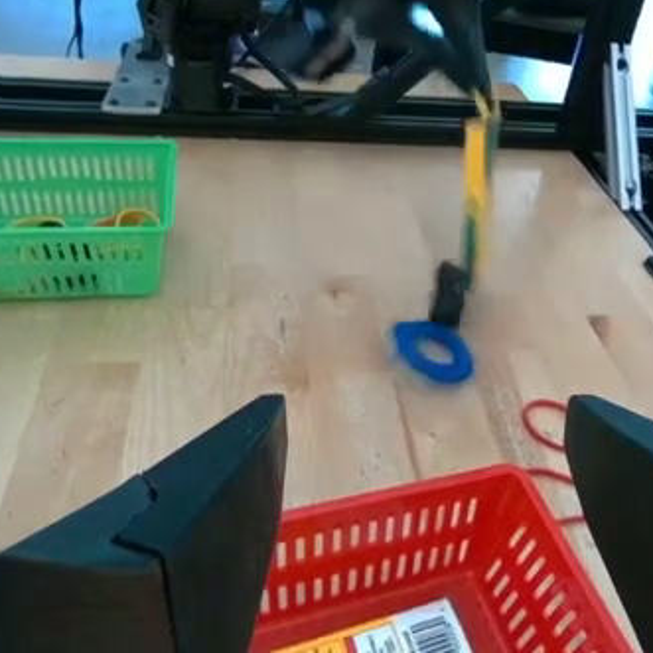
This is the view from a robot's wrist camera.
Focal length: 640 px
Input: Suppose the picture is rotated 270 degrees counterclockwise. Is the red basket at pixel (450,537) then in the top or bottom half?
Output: bottom
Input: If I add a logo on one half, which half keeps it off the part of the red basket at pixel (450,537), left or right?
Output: left
